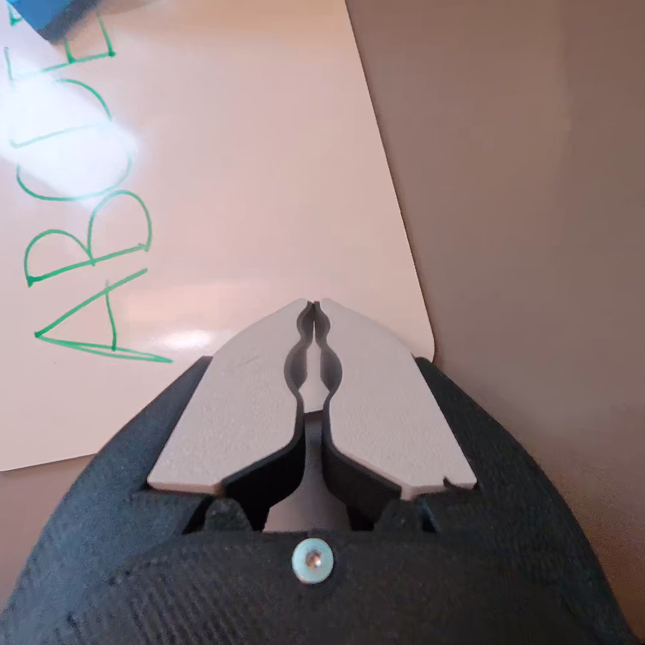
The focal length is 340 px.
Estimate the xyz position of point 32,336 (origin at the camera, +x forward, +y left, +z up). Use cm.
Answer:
(17.5, 15.1, -0.7)

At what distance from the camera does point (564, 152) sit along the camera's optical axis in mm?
155

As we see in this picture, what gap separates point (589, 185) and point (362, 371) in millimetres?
141

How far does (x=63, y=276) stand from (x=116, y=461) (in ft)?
0.51

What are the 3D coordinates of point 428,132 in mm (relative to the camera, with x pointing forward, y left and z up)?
(165, -50, 90)

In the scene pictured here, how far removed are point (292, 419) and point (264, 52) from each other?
0.20 m

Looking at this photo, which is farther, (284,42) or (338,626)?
(284,42)

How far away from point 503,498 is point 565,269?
12.2 cm

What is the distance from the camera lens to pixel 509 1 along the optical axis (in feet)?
0.56

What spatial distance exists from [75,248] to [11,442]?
0.10 m

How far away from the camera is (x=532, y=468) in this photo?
0.07m

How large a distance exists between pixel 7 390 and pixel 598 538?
27.1 cm

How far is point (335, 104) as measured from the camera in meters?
0.17

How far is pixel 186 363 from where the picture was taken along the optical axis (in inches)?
6.35

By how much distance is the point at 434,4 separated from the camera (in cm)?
17.7

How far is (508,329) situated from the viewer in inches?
5.74

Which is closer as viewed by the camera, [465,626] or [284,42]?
[465,626]

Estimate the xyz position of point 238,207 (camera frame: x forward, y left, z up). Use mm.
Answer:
(172, 42, 57)

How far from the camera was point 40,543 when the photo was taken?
0.05 m

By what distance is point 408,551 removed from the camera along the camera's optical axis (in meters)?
0.05
